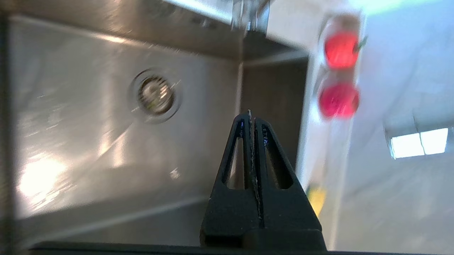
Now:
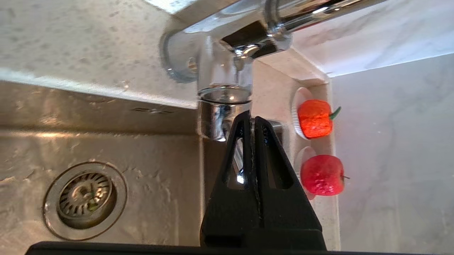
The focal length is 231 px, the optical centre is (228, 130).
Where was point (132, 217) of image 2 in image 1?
[184, 115]
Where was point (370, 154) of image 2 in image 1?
[388, 85]
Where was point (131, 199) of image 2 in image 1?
[184, 102]
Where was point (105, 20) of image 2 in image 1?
out of view
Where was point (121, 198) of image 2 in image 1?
[177, 100]
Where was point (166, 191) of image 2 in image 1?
[209, 102]
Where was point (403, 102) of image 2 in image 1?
[431, 34]
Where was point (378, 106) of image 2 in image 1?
[405, 39]
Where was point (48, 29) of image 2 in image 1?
out of view
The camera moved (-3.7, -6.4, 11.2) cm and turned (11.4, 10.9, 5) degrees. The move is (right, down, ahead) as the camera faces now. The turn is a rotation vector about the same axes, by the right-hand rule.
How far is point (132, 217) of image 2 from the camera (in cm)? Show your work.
Same point in image 1: (184, 115)
Lens distortion: small
With the camera's turn undone = (184, 115) rotated by (-11.4, -10.9, -5) degrees = (136, 168)
Disparity in y = 168 - 217 = -49 px
Pixels from centre = 168 - 130 = 38 px
Depth = (focal length * move down - pixels from centre * move ahead) / disparity = (231 * (-6.4) - 38 * 11.2) / (-49) = (-1478.4 - 425.6) / (-49) = -1904 / (-49) = 38.9 cm
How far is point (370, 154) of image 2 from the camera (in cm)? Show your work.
Same point in image 1: (388, 85)
Lens distortion: small
With the camera's turn undone = (388, 85) rotated by (-11.4, -10.9, -5) degrees = (325, 123)
Disparity in x = 325 - 370 = -45 px
Pixels from centre = 325 - 228 = 97 px
Depth = (focal length * move right - pixels from centre * move ahead) / disparity = (231 * (-3.7) - 97 * 11.2) / (-45) = (-854.7 - 1086.4) / (-45) = -1941.1 / (-45) = 43.1 cm
